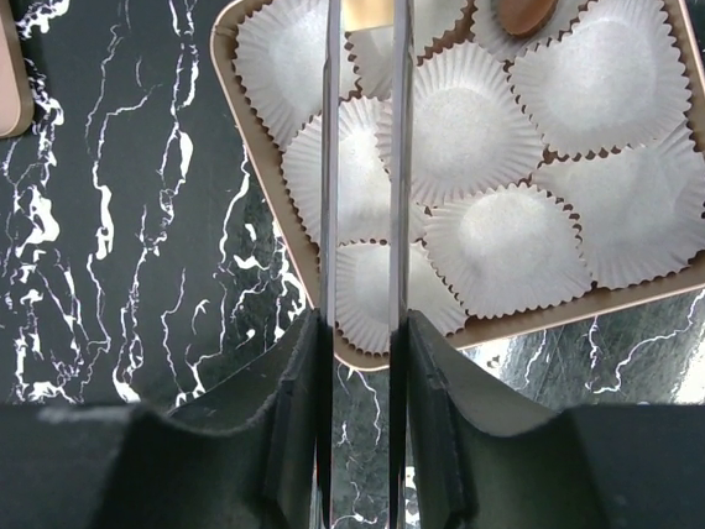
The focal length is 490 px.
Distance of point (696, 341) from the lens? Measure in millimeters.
243 millimetres

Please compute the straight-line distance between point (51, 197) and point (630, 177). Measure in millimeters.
358 millimetres

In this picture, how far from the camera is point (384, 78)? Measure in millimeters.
227 millimetres

